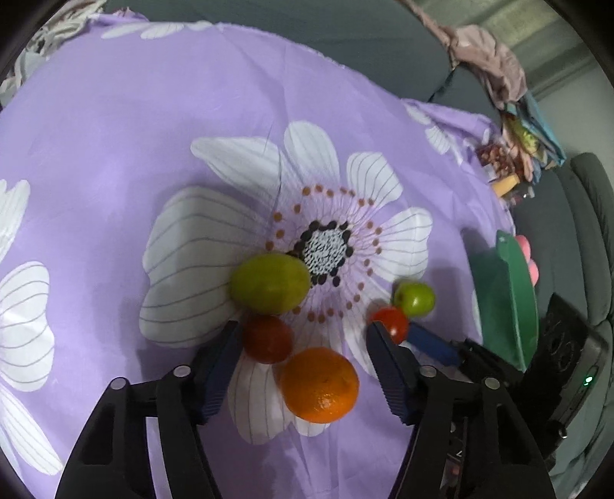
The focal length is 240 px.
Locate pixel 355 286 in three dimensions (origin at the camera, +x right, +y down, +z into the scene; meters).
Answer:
(0.039, 0.018, 0.181)

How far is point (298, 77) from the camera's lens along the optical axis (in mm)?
229

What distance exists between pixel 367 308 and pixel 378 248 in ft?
0.163

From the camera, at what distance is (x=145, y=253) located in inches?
3.94

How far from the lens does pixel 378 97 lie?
0.318 metres

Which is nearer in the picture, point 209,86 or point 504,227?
point 209,86

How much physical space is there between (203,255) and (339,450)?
16.0cm

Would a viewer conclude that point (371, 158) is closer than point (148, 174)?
No

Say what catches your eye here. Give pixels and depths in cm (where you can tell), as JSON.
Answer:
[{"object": "orange", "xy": [318, 384], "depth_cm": 10.9}, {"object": "bowl", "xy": [510, 307]}, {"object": "tomato", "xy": [266, 338], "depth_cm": 11.7}]

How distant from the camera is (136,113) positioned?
12.4 centimetres

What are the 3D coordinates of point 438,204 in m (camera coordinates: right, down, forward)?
(0.179, -0.080, 0.278)

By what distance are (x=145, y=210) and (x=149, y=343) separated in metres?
0.071

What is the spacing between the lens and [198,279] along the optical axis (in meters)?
0.105

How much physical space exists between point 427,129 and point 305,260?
420 millimetres

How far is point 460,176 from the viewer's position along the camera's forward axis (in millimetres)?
353

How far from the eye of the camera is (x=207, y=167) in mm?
118

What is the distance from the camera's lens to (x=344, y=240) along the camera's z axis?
0.170 meters

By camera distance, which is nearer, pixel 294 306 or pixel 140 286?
pixel 140 286
